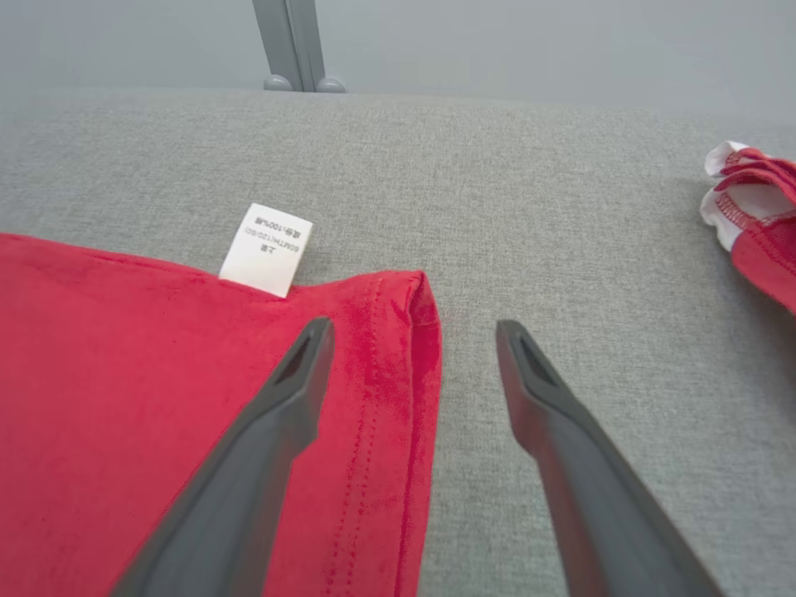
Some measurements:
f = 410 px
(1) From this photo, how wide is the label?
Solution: 2.6 centimetres
